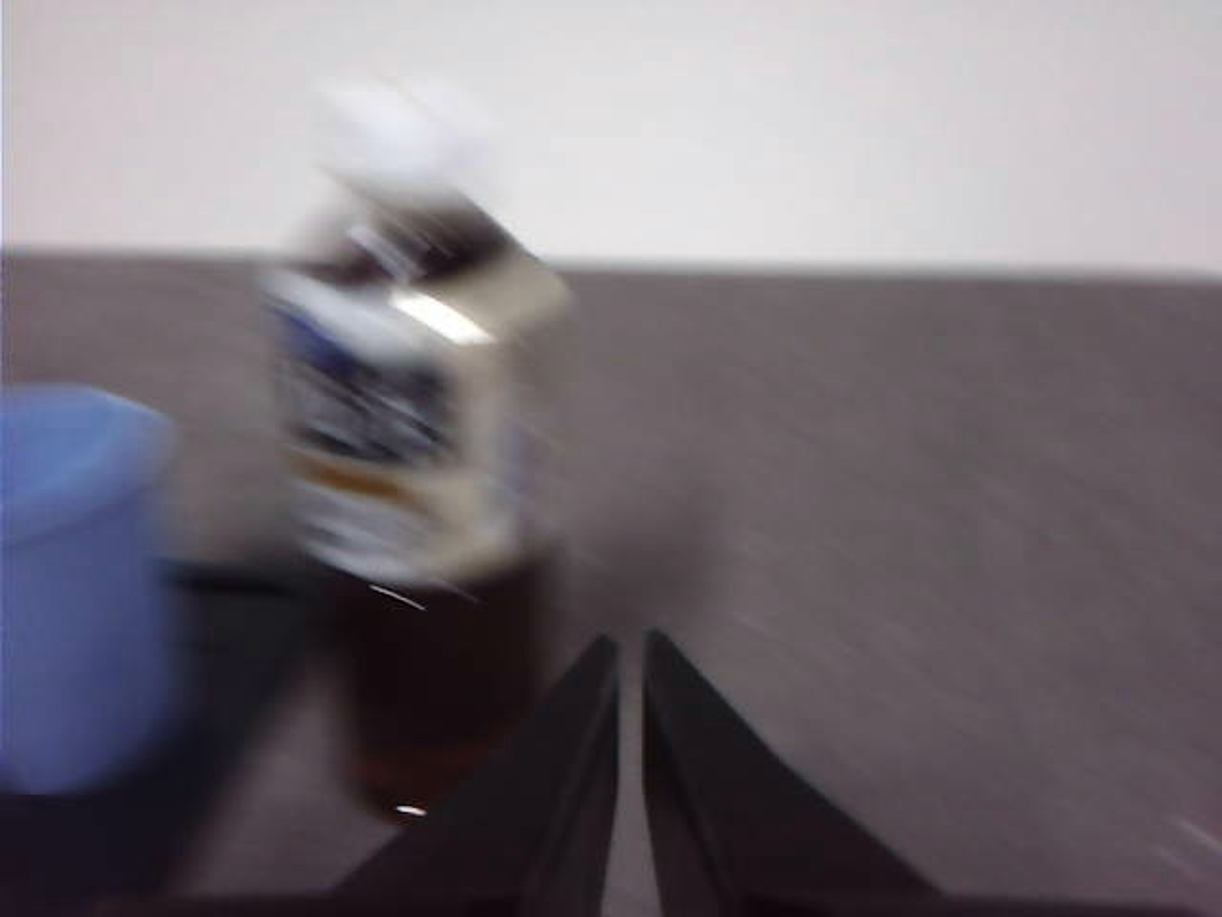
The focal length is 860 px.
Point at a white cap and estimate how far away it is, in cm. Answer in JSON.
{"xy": [405, 144], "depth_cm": 17.4}
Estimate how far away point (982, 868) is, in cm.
25.2
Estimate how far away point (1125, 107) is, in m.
0.624
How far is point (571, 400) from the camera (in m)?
0.497
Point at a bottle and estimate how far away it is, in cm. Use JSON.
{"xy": [422, 323], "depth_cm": 17.5}
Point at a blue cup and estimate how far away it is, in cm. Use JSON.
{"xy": [90, 696], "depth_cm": 24.7}
